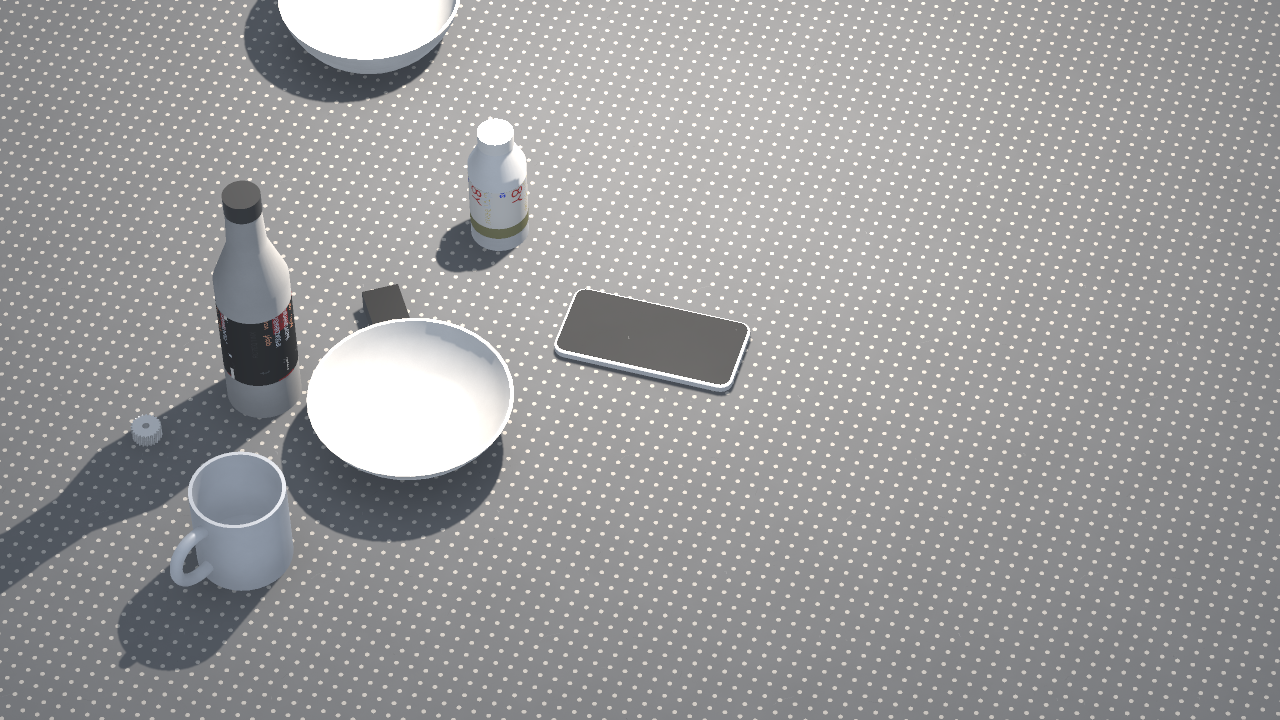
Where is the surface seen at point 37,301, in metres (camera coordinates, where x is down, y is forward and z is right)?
(-0.048, 3.320, -0.497)

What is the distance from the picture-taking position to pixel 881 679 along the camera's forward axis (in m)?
3.064

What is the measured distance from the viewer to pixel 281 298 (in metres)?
3.145

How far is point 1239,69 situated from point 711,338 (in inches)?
21.90

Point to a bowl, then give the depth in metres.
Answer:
(410, 398), 3.244 metres

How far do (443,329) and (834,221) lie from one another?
35.6cm

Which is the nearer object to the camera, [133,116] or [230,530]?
[230,530]

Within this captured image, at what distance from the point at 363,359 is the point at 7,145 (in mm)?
412

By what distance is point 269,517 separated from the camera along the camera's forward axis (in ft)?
10.077

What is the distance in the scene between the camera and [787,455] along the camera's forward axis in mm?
3208

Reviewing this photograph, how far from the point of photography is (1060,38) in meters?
3.510

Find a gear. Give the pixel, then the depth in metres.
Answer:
(146, 430), 3.214 metres

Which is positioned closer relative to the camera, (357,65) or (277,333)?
(277,333)

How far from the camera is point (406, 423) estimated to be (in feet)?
10.586

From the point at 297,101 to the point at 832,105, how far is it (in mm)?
460

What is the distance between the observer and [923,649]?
3.082 m

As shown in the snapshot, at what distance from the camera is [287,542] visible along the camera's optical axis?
3.119 m

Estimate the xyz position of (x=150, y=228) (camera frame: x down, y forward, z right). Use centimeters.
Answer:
(-11.0, 337.2, -41.0)

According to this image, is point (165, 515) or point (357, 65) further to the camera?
point (357, 65)
